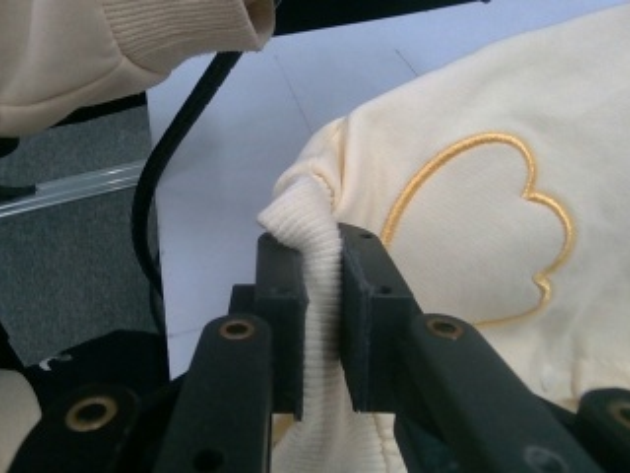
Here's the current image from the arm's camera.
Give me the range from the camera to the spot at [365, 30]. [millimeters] Approx. 362 mm
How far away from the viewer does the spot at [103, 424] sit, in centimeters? Approx. 5.3 cm
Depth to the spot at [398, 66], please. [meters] Approx. 0.333 m
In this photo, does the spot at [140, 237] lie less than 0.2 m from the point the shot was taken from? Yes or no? No
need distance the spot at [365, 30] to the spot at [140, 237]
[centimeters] Approx. 25.3 cm
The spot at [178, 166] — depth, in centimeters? Approx. 26.9 cm
